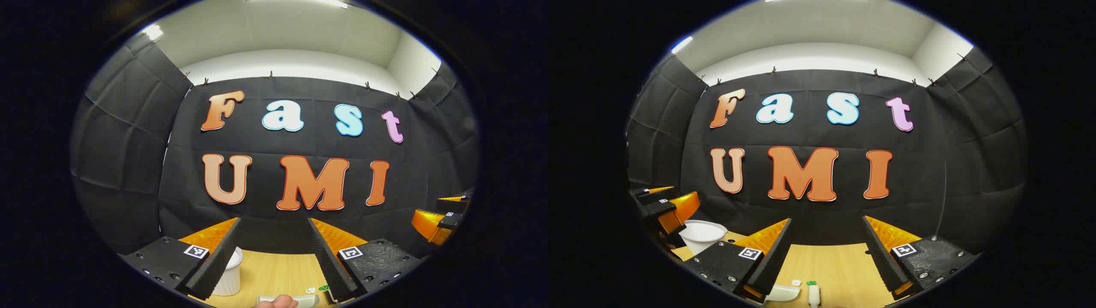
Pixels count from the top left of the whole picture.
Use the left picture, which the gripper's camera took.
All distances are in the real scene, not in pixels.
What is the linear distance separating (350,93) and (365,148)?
0.420 m

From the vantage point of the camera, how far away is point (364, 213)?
0.528 metres

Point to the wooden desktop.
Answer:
(278, 269)

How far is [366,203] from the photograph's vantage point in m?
0.529

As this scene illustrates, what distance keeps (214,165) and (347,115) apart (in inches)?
30.25

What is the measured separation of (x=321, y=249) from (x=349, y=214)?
636 millimetres

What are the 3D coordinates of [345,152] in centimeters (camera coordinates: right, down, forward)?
(35.8, -2.8, 61.7)

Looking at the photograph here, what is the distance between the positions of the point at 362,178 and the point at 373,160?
12.2 cm

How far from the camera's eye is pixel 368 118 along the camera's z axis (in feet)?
2.019

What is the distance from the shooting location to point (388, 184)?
514 mm

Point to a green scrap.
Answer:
[324, 286]

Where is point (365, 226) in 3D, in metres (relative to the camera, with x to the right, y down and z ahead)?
(0.483, 0.413, 0.509)

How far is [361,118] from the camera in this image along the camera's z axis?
62.8cm

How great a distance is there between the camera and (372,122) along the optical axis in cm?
60.3

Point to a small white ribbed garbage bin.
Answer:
[228, 275]

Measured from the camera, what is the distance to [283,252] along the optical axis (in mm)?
551

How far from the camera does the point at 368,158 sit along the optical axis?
22.61 inches
